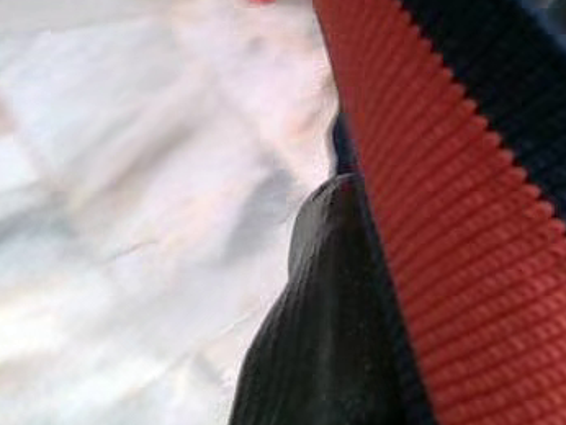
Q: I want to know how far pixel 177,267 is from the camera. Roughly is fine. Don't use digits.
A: Thirty-eight inches
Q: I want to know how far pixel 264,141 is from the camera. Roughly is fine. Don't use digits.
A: Forty-three inches
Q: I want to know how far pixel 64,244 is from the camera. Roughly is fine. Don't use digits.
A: Thirty-eight inches
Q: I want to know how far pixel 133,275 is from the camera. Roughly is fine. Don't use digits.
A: Thirty-seven inches
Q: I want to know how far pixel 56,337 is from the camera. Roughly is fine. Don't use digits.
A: Thirty-five inches
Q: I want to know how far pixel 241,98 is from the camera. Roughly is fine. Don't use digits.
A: Forty-five inches
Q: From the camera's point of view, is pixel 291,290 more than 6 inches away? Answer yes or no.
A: No
